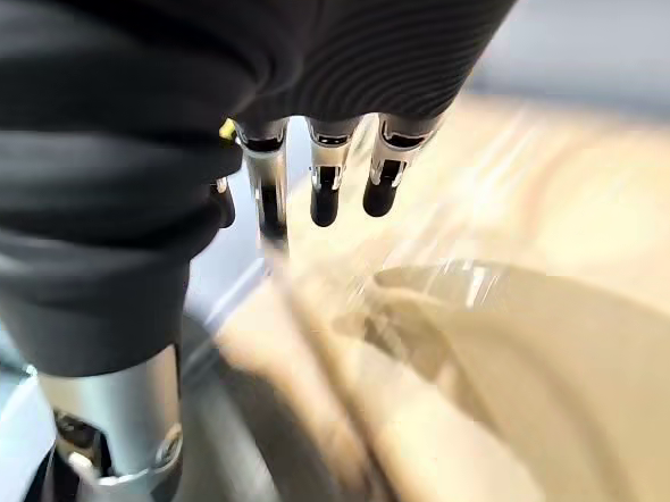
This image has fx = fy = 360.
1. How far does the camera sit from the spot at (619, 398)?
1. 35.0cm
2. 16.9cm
2
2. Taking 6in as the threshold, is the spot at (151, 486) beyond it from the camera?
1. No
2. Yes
1
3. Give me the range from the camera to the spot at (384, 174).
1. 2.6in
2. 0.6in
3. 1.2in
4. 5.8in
4
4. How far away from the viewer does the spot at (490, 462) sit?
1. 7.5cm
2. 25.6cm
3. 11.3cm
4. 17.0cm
4
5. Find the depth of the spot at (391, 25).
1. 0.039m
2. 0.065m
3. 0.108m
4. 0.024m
2
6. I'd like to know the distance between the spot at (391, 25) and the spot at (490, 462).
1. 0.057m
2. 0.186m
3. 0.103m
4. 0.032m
2
